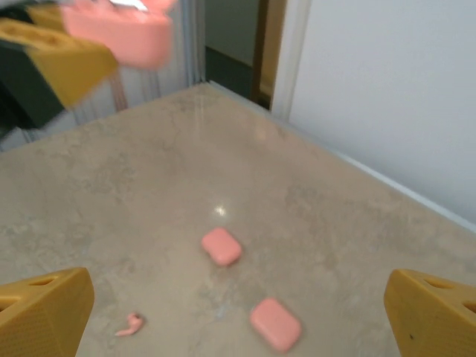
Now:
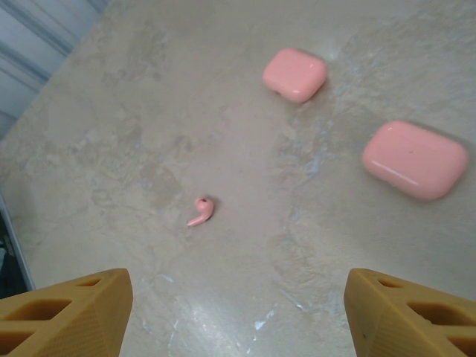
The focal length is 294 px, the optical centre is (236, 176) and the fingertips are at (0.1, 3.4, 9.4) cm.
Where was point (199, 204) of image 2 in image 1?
[131, 319]
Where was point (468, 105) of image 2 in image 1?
[306, 301]
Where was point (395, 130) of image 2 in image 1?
[270, 303]
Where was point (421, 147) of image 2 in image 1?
[281, 318]
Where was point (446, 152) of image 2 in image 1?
[292, 325]
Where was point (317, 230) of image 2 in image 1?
out of view
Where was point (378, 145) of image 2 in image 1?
[260, 309]
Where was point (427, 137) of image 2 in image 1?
[285, 314]
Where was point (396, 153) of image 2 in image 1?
[268, 318]
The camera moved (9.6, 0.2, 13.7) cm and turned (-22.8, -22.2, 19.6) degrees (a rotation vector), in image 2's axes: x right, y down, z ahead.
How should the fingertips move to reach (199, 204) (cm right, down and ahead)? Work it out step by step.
In image 1: (131, 319)
Lens distortion: small
With the camera's turn undone = (131, 319) rotated by (22.8, 22.2, -19.6) degrees = (281, 195)
Disparity in x = 281 - 199 = 82 px
Pixels from centre = 281 - 236 = 45 px
Depth = (focal length × move right - pixels from centre × move ahead) / disparity = (294 × 9.6 - 45 × 13.7) / 82 = (2822.4 - 616.5) / 82 = 2205.9 / 82 = 26.9 cm
Right of the camera = (x - centre x) × depth / focal length = (199 - 236) × 26.9 / 294 = -3.4 cm
Down from the camera = (y - centre y) × depth / focal length = (204 - 176) × 26.9 / 294 = 2.6 cm
Offset = (right, down, depth) - fingertips = (-3.4, 2.6, 26.9) - (0.1, 3.4, 9.4) = (-3.5, -0.8, 17.5) cm
Between the fingers? no
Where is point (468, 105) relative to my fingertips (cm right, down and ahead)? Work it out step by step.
In image 1: (306, 301)
Lens distortion: small
With the camera's turn undone = (306, 301) rotated by (22.8, 22.2, -19.6) degrees = (460, 135)
Disparity in y = 135 - 105 = 30 px
Pixels from centre = 135 - 176 = -41 px
Depth = (focal length × move down - pixels from centre × move ahead) / disparity = (294 × 0.2 - (-41) × 13.7) / 30 = (58.8 - (-561.7)) / 30 = 620.5 / 30 = 20.7 cm
Right of the camera ≈ 16.5 cm
Down from the camera ≈ -5.0 cm
Offset = (right, down, depth) - fingertips = (16.5, -5.0, 20.7) - (0.1, 3.4, 9.4) = (16.4, -8.4, 11.3) cm
Between the fingers? no
